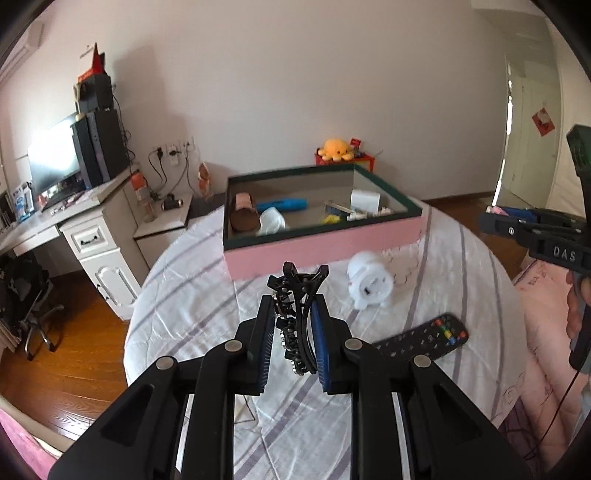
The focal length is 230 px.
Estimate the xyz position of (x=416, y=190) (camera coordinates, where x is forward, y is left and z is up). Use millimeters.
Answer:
(1779, -1131, 473)

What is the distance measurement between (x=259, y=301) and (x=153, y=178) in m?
1.285

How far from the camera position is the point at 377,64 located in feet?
3.625

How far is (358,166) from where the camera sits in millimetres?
455

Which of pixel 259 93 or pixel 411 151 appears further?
pixel 411 151

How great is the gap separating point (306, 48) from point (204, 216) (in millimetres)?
1151

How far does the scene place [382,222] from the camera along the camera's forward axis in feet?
0.926

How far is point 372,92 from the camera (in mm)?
1220

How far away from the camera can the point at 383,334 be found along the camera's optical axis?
0.657ft

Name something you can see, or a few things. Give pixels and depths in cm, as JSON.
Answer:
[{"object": "striped white bedspread", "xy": [192, 307], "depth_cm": 24.1}]

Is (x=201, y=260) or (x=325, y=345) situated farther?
(x=201, y=260)

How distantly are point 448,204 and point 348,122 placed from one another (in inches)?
59.70

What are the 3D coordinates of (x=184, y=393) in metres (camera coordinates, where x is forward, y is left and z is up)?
(0.060, 0.037, -0.053)

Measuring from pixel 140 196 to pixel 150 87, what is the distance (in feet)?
2.119

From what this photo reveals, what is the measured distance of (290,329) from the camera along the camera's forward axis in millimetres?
108

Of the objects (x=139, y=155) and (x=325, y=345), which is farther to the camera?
(x=139, y=155)

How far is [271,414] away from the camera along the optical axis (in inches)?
5.67

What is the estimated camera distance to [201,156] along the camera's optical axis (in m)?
1.197
